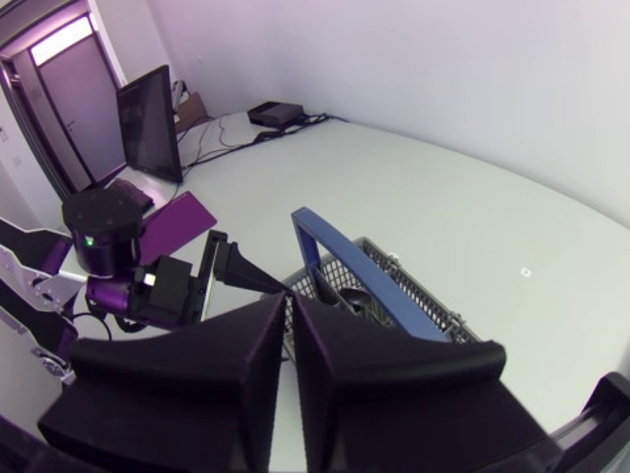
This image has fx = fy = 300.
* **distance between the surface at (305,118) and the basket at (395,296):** 934 mm
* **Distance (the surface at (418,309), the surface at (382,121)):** 774 mm
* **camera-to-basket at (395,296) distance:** 189 mm
